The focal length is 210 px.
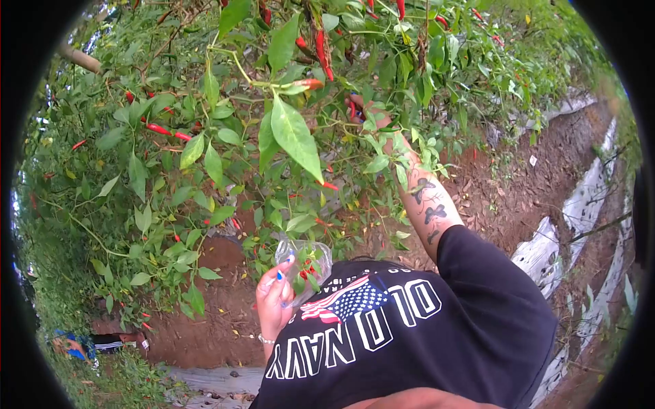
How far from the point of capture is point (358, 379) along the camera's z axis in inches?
5.80

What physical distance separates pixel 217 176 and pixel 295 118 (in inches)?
4.60

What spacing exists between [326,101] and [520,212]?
6.490 feet

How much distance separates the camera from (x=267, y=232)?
598 mm

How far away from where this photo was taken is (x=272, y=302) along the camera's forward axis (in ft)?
1.02

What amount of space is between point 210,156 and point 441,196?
339 millimetres

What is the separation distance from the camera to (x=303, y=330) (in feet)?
0.79

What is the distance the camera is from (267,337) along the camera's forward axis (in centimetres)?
31.3

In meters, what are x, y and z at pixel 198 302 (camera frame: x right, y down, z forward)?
(-0.229, 0.151, 0.286)

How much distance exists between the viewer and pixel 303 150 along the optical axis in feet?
0.38

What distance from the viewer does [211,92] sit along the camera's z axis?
0.453 feet

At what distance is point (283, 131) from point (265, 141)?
0.01 metres

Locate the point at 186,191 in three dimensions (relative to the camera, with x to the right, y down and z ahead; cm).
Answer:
(-23.7, -3.9, 28.2)

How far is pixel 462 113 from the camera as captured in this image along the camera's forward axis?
287mm

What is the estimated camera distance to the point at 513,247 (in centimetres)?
115.8

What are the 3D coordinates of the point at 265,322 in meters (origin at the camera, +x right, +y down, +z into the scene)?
(-0.112, 0.184, 0.313)
